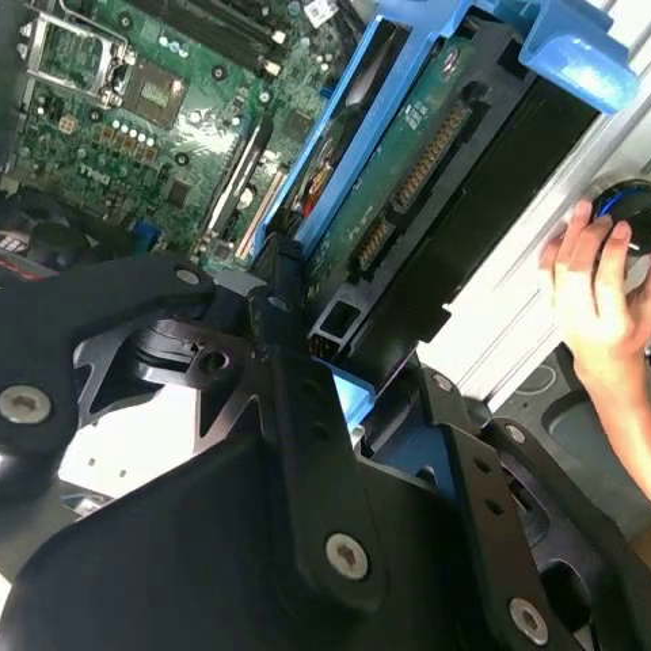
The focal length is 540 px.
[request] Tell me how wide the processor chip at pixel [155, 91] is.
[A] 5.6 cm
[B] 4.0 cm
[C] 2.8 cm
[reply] [B] 4.0 cm
